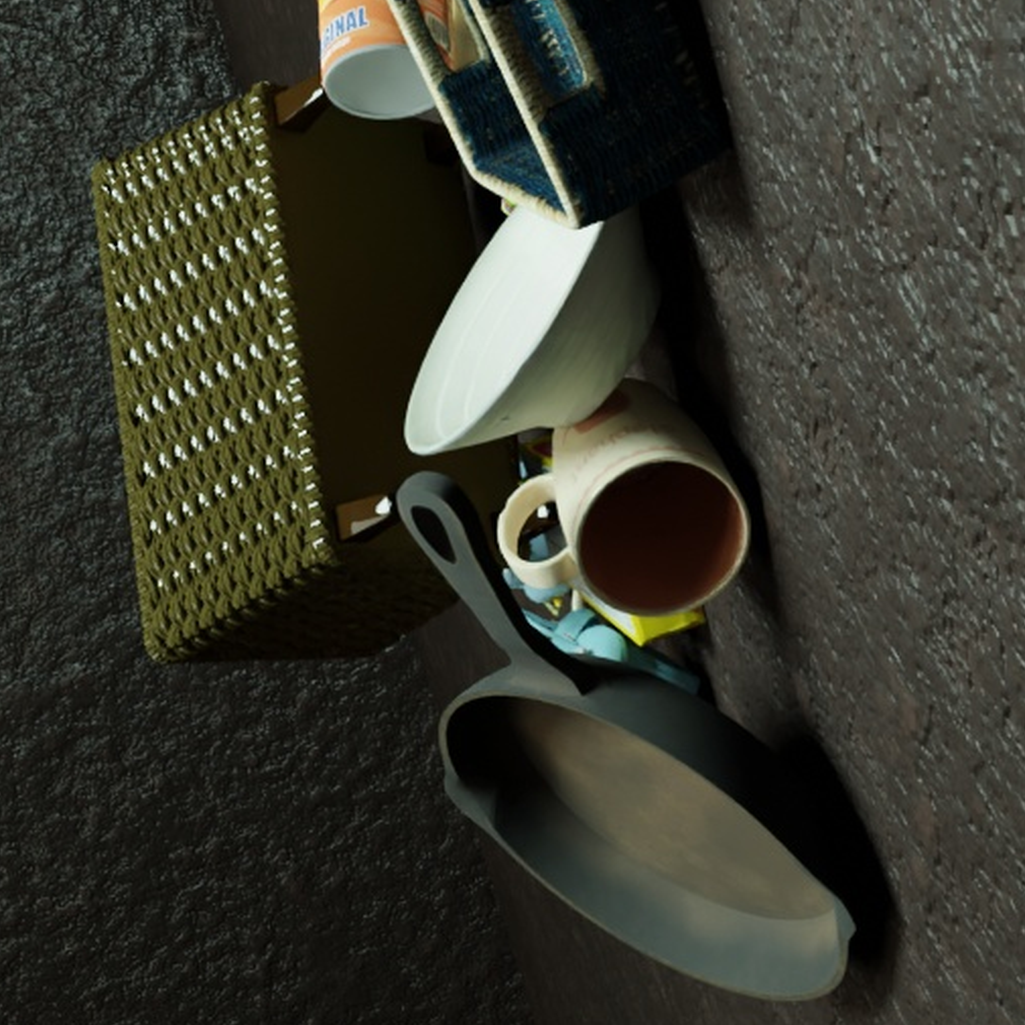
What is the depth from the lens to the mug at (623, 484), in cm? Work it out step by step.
Edges: (522, 584), (704, 435)
Real size across the view: about 11.0 cm
Apparent size = sqrt((704 - 522)^2 + (584 - 435)^2) = 235 px
Focal length: about 1860 px
Depth = focal length * real size / apparent size = 1860 * 11.0 / 235 = 87.1 cm
